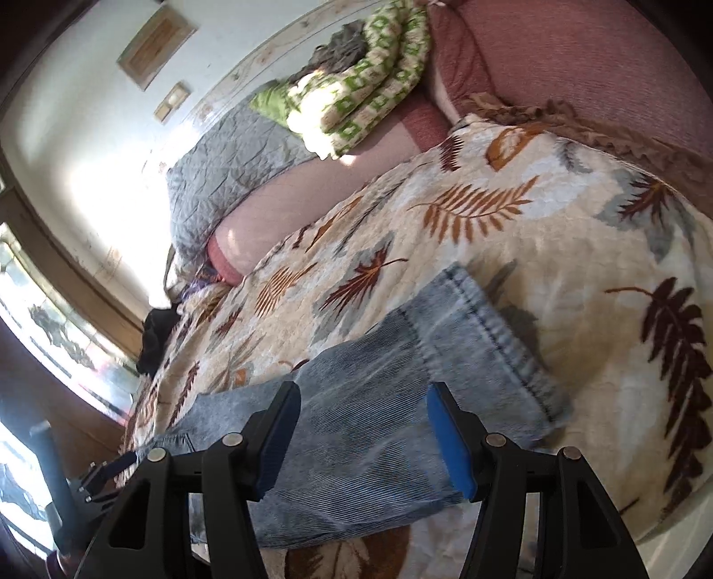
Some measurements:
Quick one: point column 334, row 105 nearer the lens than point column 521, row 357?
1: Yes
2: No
2: No
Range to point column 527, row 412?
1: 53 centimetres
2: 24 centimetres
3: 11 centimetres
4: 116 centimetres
3: 11 centimetres
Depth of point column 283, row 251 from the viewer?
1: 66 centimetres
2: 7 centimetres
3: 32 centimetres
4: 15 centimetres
1: 66 centimetres
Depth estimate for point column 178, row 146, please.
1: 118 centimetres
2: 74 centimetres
2: 74 centimetres
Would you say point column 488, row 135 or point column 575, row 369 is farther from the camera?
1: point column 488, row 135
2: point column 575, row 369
1: point column 488, row 135
